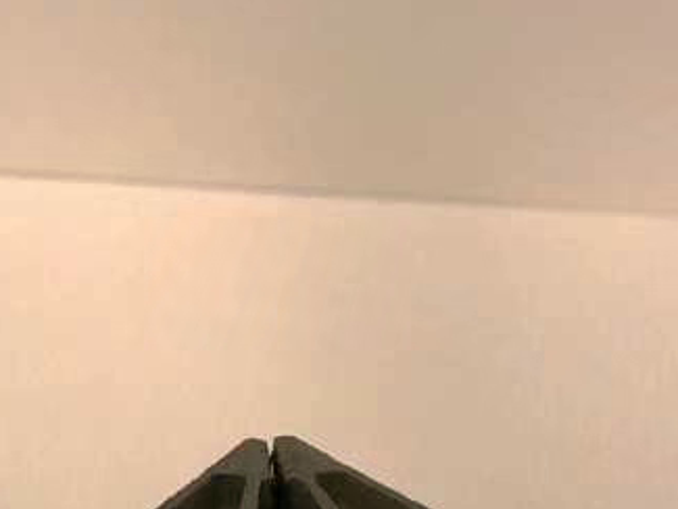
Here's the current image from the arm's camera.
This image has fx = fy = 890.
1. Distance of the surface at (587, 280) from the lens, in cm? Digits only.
62.3
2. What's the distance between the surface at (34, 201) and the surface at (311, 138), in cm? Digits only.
21.5
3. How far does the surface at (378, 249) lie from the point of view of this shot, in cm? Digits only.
63.6
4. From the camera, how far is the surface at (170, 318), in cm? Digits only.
58.0
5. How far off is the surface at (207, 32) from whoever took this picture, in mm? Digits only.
592
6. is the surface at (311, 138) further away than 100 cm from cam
no
